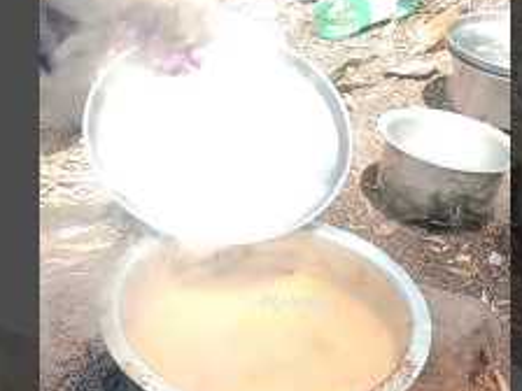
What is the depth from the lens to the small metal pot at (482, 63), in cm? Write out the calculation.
Opposite edges: (499, 9), (499, 128)
Actual size across the line of sight ≈ 35.7 cm
Size in the image = 128 - 9 = 119 px
Focal length ≈ 960 px
Depth = focal length × actual size / size in the image = 960 × 35.7 / 119 = 288.0 cm
